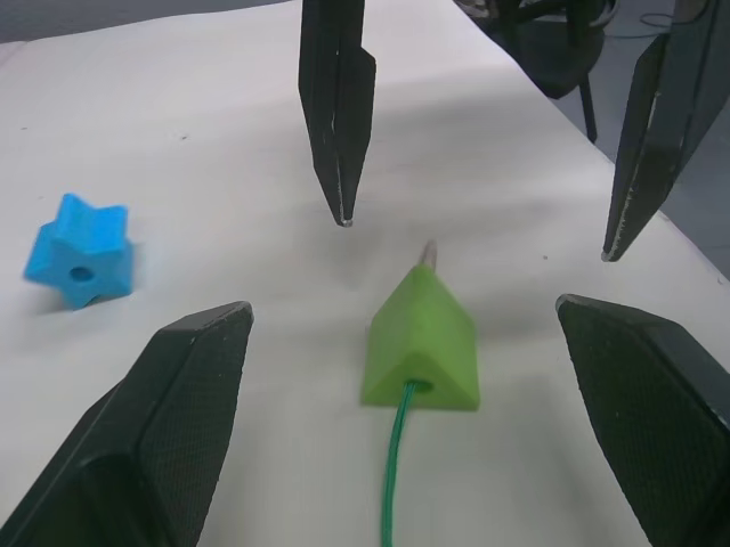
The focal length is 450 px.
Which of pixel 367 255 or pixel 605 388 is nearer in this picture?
pixel 605 388

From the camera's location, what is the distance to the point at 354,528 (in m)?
0.101

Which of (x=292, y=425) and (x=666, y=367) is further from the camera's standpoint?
(x=292, y=425)

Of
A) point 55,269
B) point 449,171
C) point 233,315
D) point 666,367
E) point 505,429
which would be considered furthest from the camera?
point 449,171

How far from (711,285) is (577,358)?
8.5cm

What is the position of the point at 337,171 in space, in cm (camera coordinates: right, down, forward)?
(-0.8, -2.9, 13.1)

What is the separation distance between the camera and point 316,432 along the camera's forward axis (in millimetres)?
119

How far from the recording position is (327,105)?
0.122 m

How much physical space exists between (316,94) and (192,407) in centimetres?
8.7

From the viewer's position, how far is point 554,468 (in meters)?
0.107

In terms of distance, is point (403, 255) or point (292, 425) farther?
point (403, 255)

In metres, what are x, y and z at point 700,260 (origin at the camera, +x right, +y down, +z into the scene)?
(0.114, -0.004, 0.152)

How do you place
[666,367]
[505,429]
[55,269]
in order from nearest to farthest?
[666,367] → [505,429] → [55,269]

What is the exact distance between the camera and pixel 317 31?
11.1cm

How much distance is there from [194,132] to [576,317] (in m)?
0.231

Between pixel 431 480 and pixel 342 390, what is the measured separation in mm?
34

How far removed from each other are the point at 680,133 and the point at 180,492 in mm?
119

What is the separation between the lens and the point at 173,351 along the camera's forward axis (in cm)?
7.0

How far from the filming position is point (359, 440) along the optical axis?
0.384 feet

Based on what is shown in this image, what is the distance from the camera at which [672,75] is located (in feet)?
0.312

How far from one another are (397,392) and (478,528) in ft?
0.120

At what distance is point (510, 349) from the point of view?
0.133m

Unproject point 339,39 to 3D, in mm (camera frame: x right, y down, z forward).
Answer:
(-7, -59, 113)
